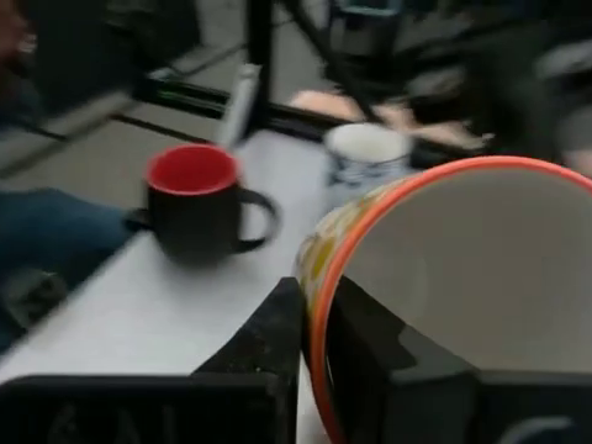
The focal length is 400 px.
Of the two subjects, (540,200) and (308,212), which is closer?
(540,200)

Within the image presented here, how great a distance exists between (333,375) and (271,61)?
0.568 meters

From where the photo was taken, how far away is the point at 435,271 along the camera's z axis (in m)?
0.137

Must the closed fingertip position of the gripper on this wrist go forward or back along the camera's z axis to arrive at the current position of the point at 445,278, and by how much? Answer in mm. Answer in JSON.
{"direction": "forward", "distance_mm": 27}

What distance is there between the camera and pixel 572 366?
11.5cm

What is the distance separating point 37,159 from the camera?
2.136 meters

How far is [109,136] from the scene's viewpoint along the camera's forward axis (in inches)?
94.13

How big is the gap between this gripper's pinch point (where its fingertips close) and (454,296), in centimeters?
5.7

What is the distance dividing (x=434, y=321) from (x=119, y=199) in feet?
6.551

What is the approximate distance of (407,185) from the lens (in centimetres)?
8.9

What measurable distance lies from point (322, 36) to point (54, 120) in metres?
2.581

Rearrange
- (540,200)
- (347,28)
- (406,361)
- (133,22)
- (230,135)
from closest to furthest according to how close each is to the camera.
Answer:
(406,361), (540,200), (230,135), (133,22), (347,28)

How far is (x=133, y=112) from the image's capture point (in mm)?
2652

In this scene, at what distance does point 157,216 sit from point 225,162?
85mm

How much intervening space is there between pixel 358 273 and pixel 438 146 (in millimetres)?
529

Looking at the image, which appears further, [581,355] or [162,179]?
[162,179]

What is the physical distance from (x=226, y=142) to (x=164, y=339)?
0.325 m

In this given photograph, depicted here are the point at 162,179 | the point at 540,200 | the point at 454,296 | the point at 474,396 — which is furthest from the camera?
the point at 162,179

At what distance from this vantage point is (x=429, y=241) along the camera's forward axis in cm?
13.1

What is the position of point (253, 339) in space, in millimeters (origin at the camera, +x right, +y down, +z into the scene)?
(-7, 20, 68)

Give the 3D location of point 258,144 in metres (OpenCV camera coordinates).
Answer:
(-0.060, -0.121, 0.627)

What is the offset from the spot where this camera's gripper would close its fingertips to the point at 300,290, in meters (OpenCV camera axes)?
(-0.002, -0.003, -0.015)

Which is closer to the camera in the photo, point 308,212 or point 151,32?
point 308,212

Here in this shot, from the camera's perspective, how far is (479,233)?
0.410 ft

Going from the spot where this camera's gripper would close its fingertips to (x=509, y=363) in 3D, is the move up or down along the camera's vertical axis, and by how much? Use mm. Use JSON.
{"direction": "down", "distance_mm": 24}

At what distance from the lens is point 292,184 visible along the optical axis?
21.63 inches

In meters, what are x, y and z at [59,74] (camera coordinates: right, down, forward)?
(-1.498, -0.935, 2.413)
